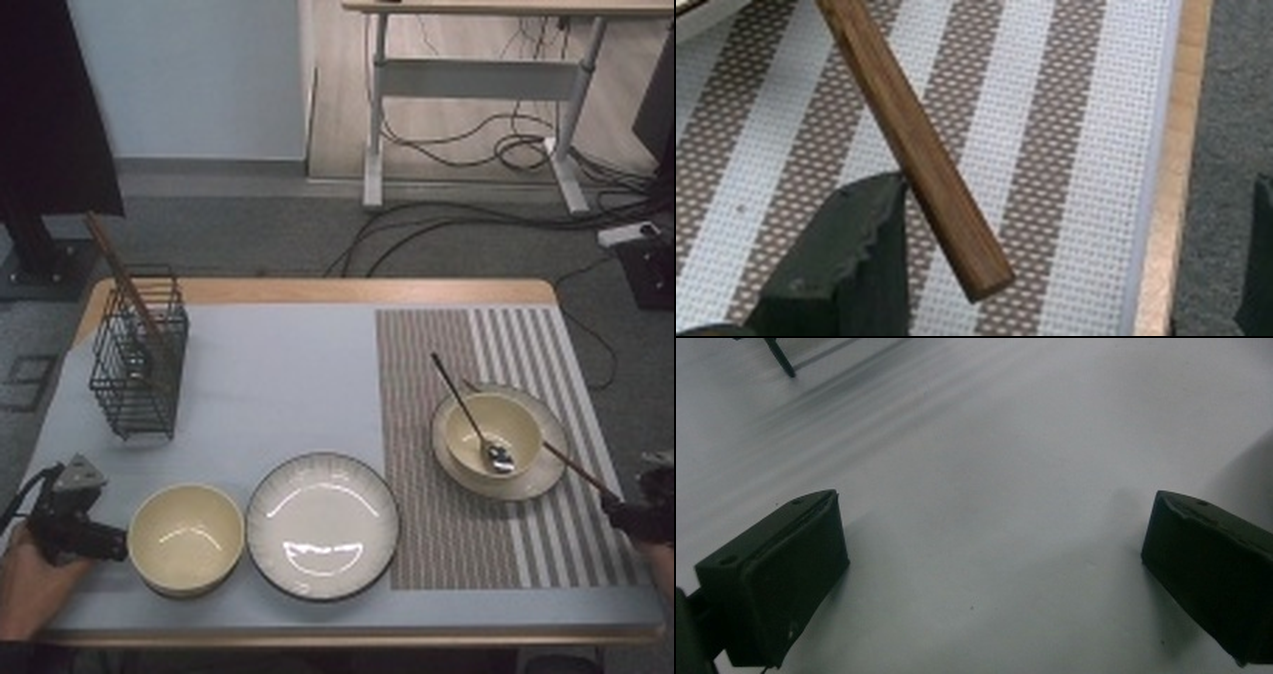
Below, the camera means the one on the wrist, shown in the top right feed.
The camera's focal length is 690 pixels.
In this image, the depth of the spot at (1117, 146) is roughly 141 mm.
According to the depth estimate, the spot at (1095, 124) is 144 mm from the camera.
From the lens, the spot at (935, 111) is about 146 mm away.
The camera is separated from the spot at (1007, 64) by 150 mm.
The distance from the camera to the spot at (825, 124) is 144 mm.
